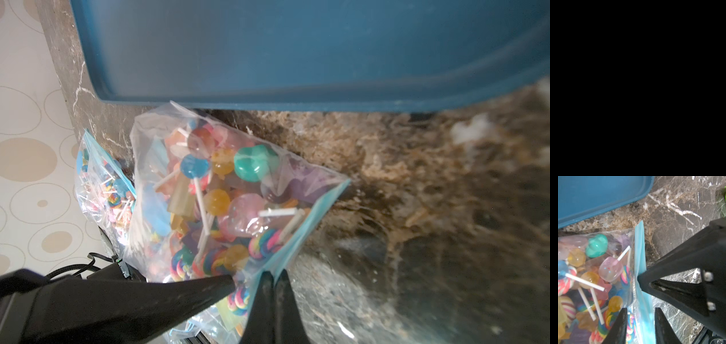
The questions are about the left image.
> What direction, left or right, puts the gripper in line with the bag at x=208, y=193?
left
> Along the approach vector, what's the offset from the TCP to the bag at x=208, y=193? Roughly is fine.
1 inch
